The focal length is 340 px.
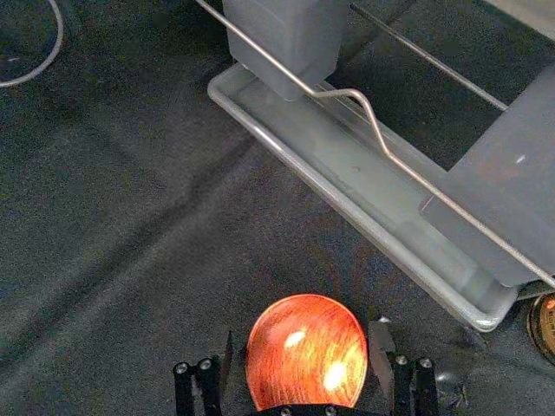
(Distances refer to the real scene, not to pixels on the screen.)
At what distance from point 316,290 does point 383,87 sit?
0.17 metres

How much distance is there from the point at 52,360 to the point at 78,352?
1.4cm

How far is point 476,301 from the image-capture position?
0.616 feet

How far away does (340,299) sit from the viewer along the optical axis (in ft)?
0.68

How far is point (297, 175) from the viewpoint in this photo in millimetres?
235

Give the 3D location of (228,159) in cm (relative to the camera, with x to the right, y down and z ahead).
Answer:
(-3.4, -3.4, 23.9)

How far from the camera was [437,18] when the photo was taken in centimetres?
30.0

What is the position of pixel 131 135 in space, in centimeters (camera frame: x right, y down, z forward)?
(-10.5, -5.3, 24.5)

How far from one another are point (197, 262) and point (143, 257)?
3.4 centimetres

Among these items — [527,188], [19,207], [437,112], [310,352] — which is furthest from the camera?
[437,112]

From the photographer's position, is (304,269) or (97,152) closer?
(304,269)

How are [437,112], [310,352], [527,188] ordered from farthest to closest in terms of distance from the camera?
1. [437,112]
2. [310,352]
3. [527,188]

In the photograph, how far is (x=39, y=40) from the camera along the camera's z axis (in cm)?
27.5

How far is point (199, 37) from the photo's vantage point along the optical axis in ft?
0.92

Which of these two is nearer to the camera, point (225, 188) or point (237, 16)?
point (237, 16)

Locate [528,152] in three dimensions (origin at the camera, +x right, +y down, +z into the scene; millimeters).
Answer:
(83, -19, 111)

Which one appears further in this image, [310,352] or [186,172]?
[186,172]

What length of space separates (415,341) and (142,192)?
19.6cm

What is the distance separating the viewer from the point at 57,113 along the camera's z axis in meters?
0.25

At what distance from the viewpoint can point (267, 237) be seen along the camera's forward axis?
0.22m

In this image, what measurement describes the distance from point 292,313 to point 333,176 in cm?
9.6

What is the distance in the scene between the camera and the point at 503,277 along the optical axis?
0.16m

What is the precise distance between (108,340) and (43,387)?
0.128 feet
